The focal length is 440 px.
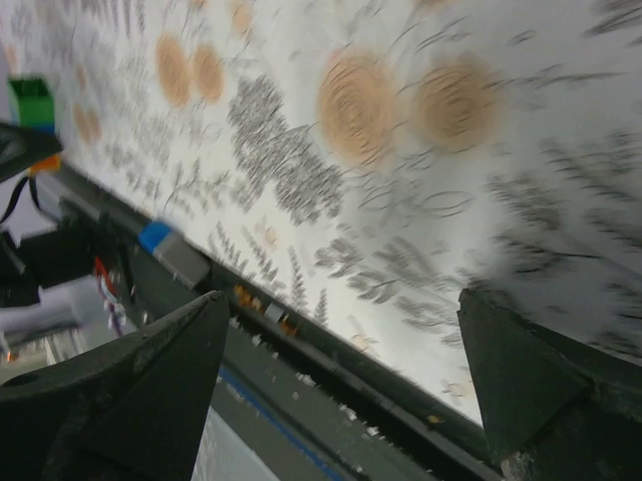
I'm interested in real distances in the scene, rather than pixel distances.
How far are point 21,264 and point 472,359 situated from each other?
45.5 cm

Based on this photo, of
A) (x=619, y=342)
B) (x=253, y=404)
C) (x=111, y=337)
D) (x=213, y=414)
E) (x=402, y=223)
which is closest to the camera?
(x=619, y=342)

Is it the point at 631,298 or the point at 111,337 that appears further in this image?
the point at 111,337

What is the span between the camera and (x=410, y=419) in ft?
0.701

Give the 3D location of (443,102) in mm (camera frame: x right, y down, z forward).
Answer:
(39, -43, 134)

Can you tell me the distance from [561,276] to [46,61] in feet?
1.664

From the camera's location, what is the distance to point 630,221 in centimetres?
10.4

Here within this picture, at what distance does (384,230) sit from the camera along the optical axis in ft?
0.554

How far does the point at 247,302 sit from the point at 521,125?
9.21 inches

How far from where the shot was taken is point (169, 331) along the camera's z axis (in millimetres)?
105

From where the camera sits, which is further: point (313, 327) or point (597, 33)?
point (313, 327)

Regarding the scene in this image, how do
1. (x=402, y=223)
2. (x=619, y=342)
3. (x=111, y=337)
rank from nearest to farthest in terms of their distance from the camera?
1. (x=619, y=342)
2. (x=402, y=223)
3. (x=111, y=337)

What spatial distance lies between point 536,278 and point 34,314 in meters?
0.844

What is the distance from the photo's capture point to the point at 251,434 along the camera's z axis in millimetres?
329

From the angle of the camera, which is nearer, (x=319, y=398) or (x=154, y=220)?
(x=319, y=398)

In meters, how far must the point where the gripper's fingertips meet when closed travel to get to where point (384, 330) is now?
0.047

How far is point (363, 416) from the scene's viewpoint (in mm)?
221

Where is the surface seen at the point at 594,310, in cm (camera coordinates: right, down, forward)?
(7.7, 2.0, 11.7)

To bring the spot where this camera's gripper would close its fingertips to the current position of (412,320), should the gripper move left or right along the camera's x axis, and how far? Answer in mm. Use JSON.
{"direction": "right", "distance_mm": 29}

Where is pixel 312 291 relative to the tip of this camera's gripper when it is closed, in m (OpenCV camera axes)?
(-0.012, 0.005, 0.070)

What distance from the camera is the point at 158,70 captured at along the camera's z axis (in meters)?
0.270

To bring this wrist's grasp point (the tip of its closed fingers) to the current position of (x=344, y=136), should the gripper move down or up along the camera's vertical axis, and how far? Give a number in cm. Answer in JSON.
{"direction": "up", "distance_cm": 6.1}

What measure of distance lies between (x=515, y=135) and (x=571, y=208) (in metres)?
0.026

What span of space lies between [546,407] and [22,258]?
19.55 inches

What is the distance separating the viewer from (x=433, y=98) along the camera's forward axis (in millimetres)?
136

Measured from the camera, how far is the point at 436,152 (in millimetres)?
141

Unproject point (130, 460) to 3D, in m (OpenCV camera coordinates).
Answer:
(-0.036, 0.042, 0.084)
